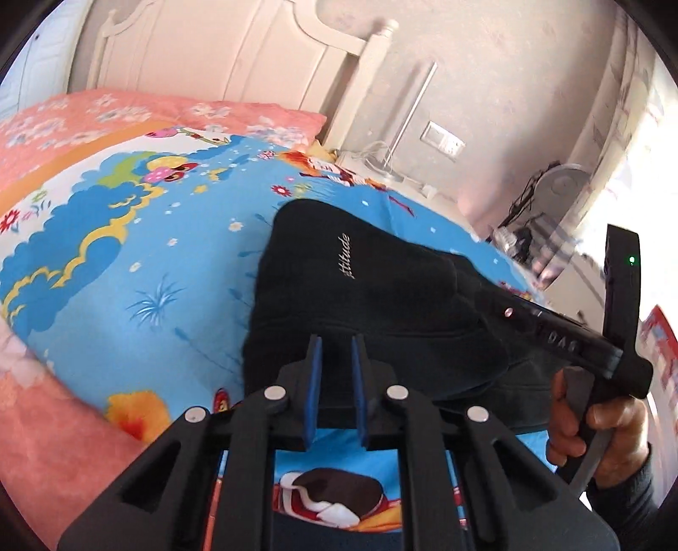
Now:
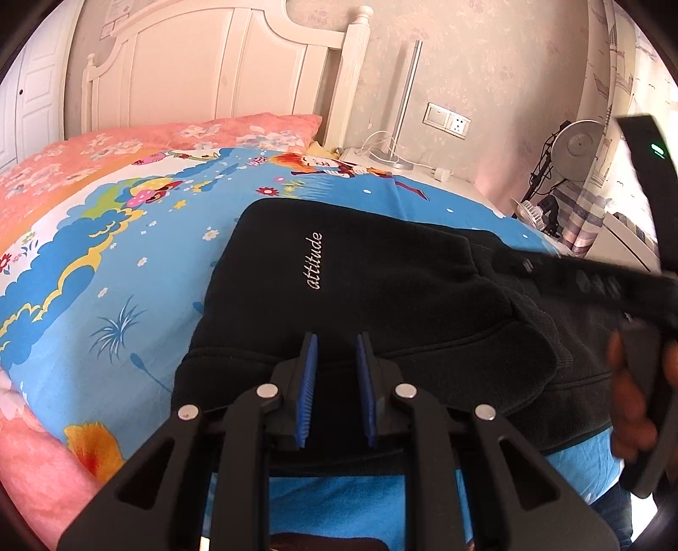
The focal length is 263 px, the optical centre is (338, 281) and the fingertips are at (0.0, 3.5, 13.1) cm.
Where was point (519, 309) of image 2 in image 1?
[481, 322]
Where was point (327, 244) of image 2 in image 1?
[354, 246]
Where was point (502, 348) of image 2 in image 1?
[468, 347]
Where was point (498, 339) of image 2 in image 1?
[466, 340]
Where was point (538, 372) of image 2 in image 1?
[492, 371]
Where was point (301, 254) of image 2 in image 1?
[334, 251]
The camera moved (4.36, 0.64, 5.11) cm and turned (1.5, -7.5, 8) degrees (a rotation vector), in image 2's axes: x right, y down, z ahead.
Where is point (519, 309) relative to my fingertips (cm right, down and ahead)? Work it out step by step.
In image 1: (481, 322)
Lens distortion: too large to triangulate
Depth: about 15.3 cm
Right of the camera: about 12.7 cm
Down from the camera: about 2.0 cm
From the fingertips = (right, down, depth) - fingertips = (12.7, 2.0, 15.3) - (0.0, 3.5, 13.1) = (12.7, -1.5, 2.2) cm
If I closed now, would that point be between the fingertips? no
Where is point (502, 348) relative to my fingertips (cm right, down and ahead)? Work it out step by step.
In image 1: (468, 347)
Lens distortion: too large to triangulate
Depth: about 13.3 cm
Right of the camera: about 9.9 cm
Down from the camera: about 4.1 cm
From the fingertips = (right, down, depth) - fingertips = (9.9, 4.1, 13.3) - (0.0, 3.5, 13.1) = (9.9, 0.6, 0.2) cm
If I closed now, would that point be between the fingertips? no
